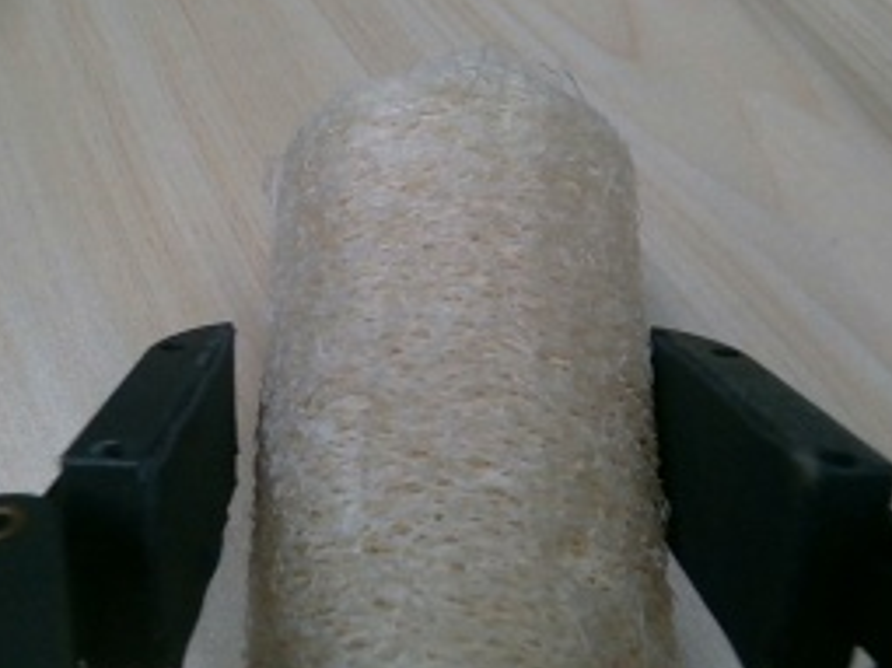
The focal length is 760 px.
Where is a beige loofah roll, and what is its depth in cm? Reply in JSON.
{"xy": [463, 610], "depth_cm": 6.0}
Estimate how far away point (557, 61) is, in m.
0.15
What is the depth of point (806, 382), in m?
0.12
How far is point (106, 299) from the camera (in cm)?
13.5
